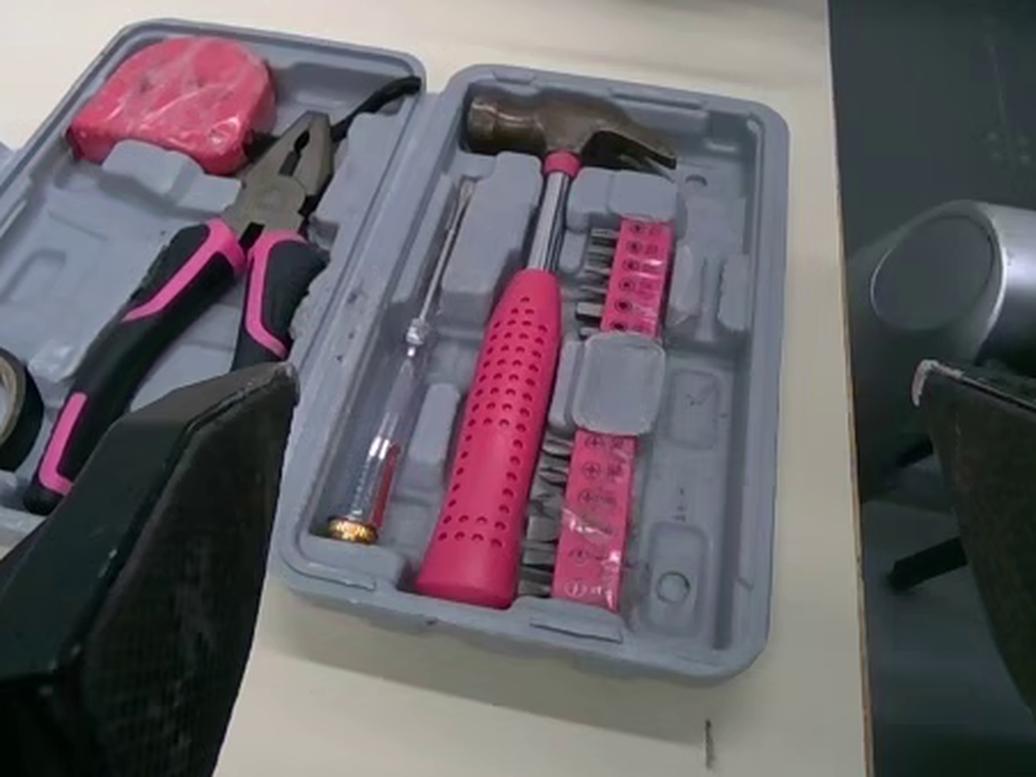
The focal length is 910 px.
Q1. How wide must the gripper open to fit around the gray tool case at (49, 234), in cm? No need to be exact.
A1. 13

